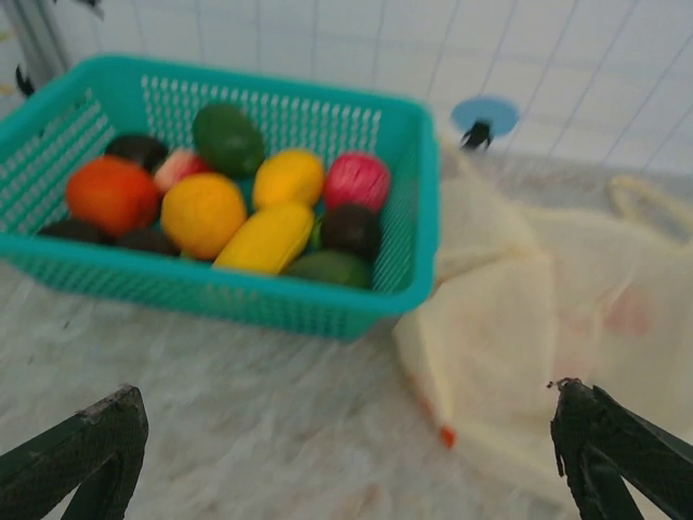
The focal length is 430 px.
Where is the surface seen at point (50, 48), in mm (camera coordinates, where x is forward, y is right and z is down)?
(528, -371, -269)

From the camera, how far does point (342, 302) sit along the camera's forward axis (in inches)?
10.17

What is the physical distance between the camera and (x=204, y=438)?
11.81 inches

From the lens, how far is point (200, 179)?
14.35 inches

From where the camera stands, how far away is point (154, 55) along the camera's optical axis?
546 millimetres

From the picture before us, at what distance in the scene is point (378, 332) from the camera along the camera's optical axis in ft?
1.212

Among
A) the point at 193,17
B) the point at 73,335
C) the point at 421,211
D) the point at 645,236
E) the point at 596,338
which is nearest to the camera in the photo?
the point at 421,211

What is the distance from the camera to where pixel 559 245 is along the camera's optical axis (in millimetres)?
420

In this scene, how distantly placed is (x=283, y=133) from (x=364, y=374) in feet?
0.870

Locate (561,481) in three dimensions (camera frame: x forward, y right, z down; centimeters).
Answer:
(29.9, 15.4, 15.6)

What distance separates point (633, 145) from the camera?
1.903 feet

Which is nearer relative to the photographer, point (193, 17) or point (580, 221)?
point (580, 221)

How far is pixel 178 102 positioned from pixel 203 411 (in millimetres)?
317

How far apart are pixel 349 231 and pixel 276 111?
164 mm

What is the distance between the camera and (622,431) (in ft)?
0.236

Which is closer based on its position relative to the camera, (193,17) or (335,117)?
(335,117)

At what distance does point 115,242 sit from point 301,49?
1.073 ft
